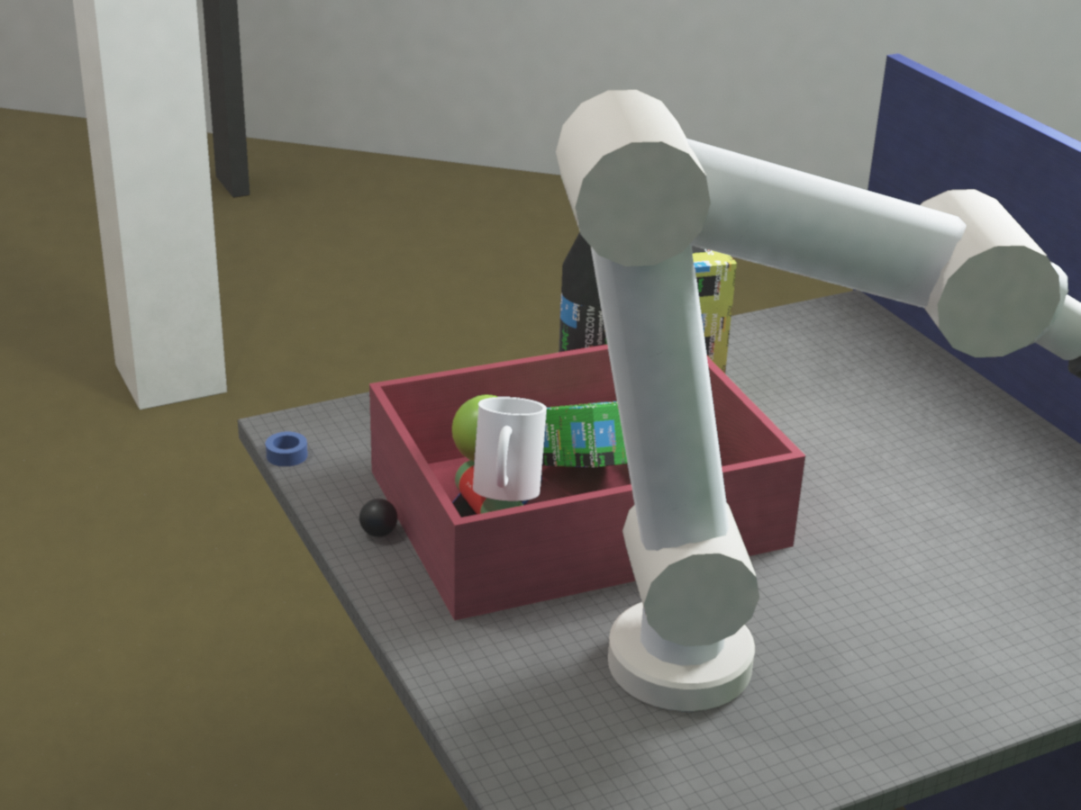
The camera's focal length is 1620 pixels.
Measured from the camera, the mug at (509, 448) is 1.7m away.
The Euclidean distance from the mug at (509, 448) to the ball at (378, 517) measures 0.2m.
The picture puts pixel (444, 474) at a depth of 1.9m.
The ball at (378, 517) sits 1.8m from the camera.
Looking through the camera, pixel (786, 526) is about 1.8m away.
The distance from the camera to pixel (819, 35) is 4.4m.
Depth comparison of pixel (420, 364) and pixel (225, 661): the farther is pixel (420, 364).
